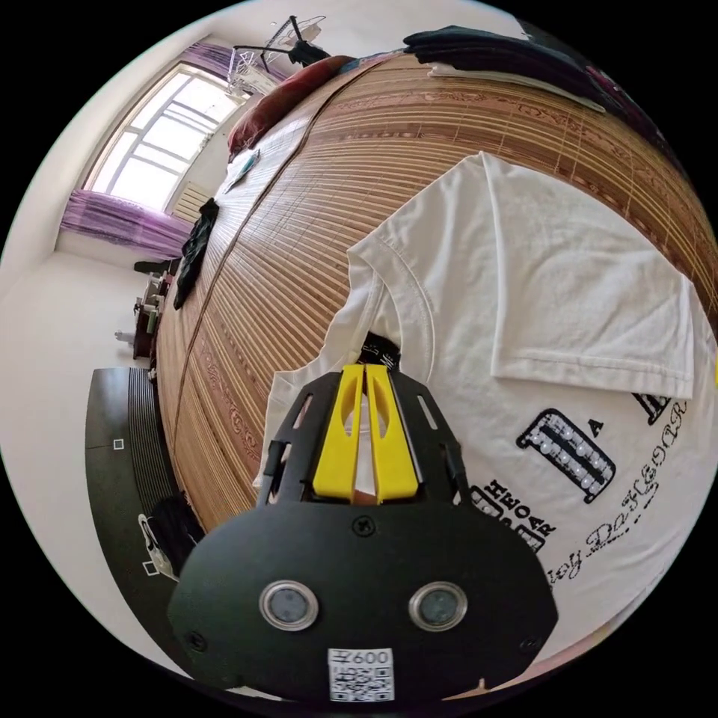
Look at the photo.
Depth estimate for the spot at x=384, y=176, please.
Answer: 230 millimeters
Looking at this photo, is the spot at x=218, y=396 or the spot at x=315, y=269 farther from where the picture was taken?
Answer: the spot at x=218, y=396
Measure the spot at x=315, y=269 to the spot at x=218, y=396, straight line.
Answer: 353 millimeters
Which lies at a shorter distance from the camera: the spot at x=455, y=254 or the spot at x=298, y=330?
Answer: the spot at x=455, y=254
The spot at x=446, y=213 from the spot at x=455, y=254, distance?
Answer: 54 millimeters
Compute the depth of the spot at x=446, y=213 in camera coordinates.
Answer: 180 millimeters
